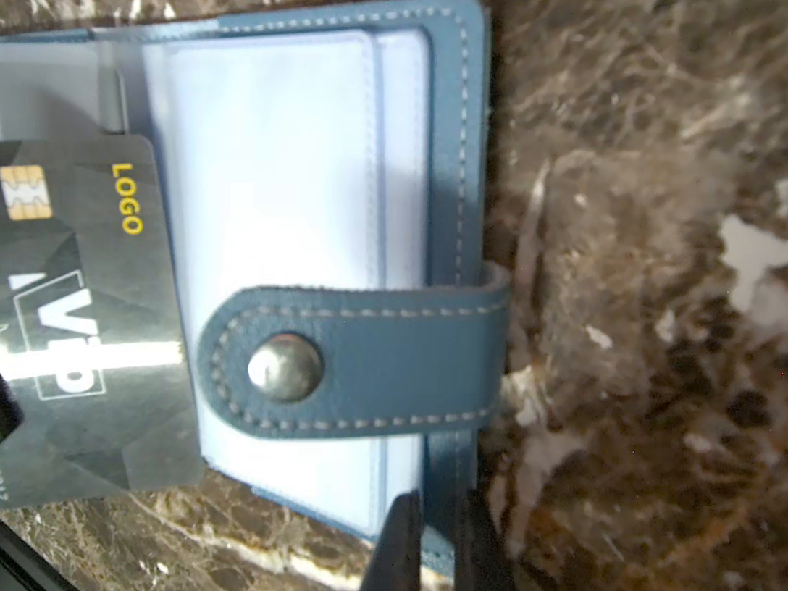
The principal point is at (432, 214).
where's the black VIP credit card relative to the fingertips? xyz in cm, axes x right, y down, z forward (-9.0, -5.3, 1.5)
